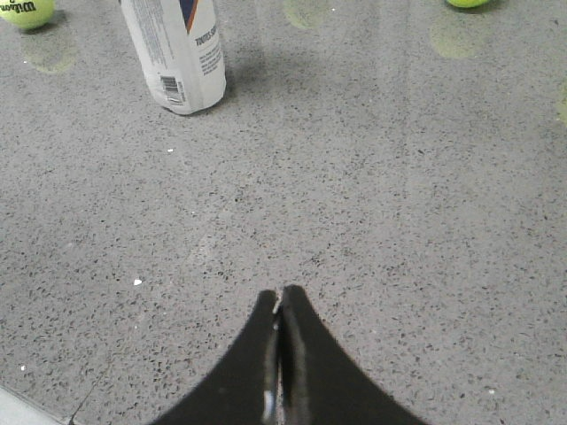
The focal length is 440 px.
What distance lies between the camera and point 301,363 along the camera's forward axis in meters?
0.077

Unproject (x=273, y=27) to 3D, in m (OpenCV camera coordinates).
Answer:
(-0.009, -0.205, 0.515)

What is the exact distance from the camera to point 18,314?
0.282 m

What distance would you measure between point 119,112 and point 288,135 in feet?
0.567

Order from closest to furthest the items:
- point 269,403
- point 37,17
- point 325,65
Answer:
point 269,403
point 325,65
point 37,17

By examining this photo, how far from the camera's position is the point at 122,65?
1.598 feet

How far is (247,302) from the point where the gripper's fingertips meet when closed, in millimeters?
161

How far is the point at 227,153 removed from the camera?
37.1 centimetres

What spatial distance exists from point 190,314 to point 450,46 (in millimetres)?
372

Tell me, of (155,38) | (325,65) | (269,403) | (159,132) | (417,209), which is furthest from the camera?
(325,65)

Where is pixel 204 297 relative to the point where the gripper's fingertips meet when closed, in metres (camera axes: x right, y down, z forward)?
(-0.052, 0.029, 0.161)

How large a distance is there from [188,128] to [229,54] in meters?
0.130

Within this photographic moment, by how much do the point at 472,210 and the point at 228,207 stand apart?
175 mm

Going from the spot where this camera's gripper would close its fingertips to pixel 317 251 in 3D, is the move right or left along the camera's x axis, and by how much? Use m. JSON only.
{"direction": "right", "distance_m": 0.022}

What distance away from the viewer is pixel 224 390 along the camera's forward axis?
2.79 inches

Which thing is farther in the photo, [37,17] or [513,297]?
[37,17]

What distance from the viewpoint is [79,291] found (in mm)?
290

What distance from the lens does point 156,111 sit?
422 millimetres

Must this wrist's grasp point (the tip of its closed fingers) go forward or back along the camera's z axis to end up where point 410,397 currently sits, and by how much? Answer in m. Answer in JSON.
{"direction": "forward", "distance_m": 0.111}

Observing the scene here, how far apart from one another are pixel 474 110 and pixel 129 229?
30.1cm

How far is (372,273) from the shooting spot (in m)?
0.279

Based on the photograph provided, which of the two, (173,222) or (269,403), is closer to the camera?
(269,403)

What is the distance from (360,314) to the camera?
0.855 feet

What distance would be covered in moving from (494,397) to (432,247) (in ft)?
0.311

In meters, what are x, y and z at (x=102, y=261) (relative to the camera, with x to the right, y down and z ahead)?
(-0.124, 0.041, 0.305)

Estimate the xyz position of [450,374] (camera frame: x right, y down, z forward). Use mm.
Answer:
(90, 91, 233)

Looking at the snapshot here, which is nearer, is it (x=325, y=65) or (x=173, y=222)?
(x=173, y=222)
